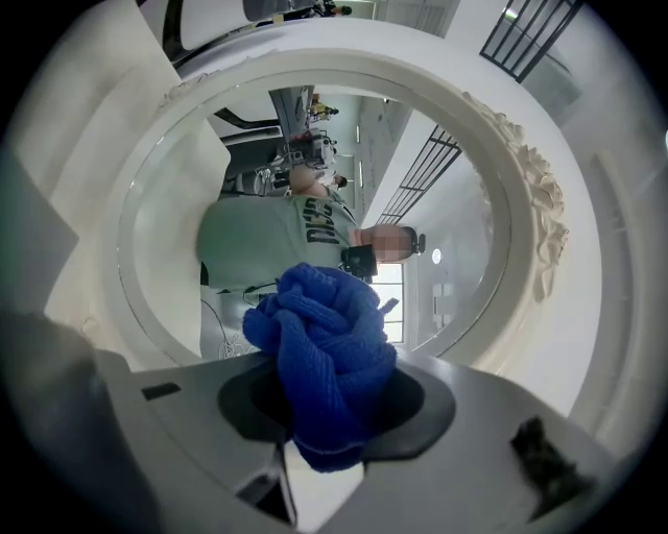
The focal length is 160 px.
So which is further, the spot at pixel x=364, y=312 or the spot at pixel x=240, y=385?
spot at pixel x=364, y=312

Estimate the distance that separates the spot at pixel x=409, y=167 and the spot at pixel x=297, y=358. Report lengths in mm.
3874

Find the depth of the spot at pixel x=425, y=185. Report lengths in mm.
3530

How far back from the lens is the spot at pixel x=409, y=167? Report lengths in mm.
2847

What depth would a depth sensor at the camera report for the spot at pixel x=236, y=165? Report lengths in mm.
829

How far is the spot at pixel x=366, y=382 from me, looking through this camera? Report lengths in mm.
62

